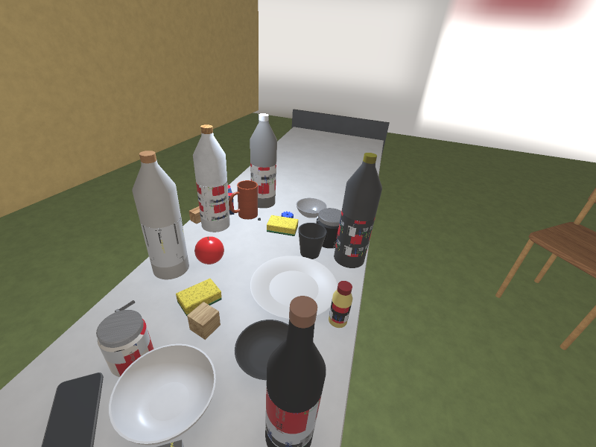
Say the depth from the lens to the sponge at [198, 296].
The image puts the sponge at [198, 296] at a depth of 68 centimetres.

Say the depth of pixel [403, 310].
The image puts pixel [403, 310] at a depth of 172 centimetres.

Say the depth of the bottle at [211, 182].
The image puts the bottle at [211, 182] at a depth of 84 centimetres.

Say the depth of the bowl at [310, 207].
The image puts the bowl at [310, 207] at a depth of 109 centimetres.

